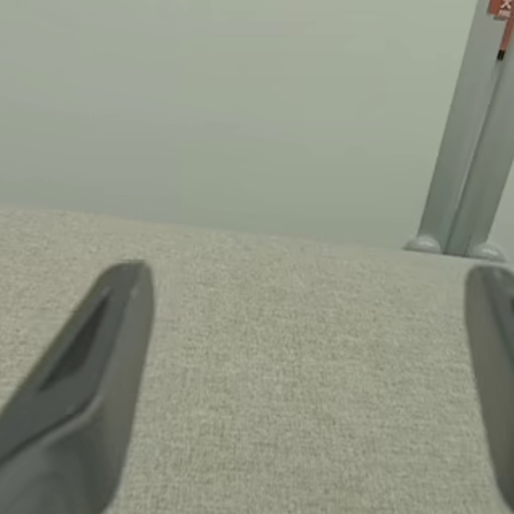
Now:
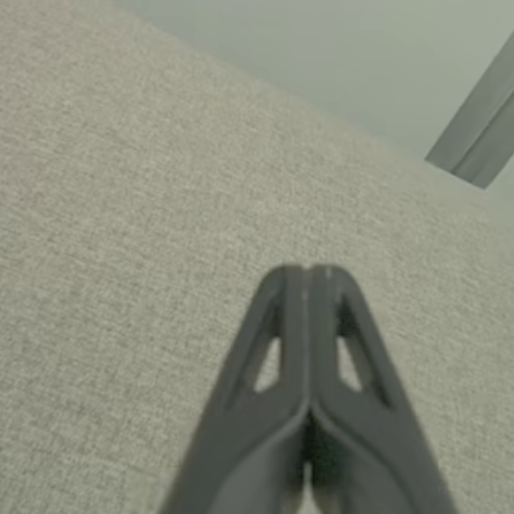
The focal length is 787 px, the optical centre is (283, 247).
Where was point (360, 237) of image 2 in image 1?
[335, 362]
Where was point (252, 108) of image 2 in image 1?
[206, 267]
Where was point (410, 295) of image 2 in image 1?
[396, 406]
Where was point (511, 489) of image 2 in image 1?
out of view
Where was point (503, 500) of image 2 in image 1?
out of view
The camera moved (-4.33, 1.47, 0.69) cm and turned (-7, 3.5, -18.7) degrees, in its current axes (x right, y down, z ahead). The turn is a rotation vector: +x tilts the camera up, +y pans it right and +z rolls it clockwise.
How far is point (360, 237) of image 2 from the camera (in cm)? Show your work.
Same point in image 1: (335, 362)
Lens distortion: small
With the camera's turn undone = (335, 362) rotated by (7, -3.5, 18.7) degrees = (264, 269)
Disparity in x = 264 - 360 = -96 px
Pixels from centre = 264 - 283 = -19 px
Depth = (focal length × move right - pixels from centre × move ahead) / disparity = (787 × (-4.33) - (-19) × 0.69) / (-96) = (-3407.71 - (-13.11)) / (-96) = -3394.6 / (-96) = 35.4 cm
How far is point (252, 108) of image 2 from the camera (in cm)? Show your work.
Same point in image 1: (206, 267)
Lens distortion: small
With the camera's turn undone = (206, 267) rotated by (7, -3.5, 18.7) degrees = (171, 138)
Disparity in x = 171 - 252 = -81 px
Pixels from centre = 171 - 283 = -112 px
Depth = (focal length × move right - pixels from centre × move ahead) / disparity = (787 × (-4.33) - (-112) × 0.69) / (-81) = (-3407.71 - (-77.28)) / (-81) = -3330.43 / (-81) = 41.1 cm
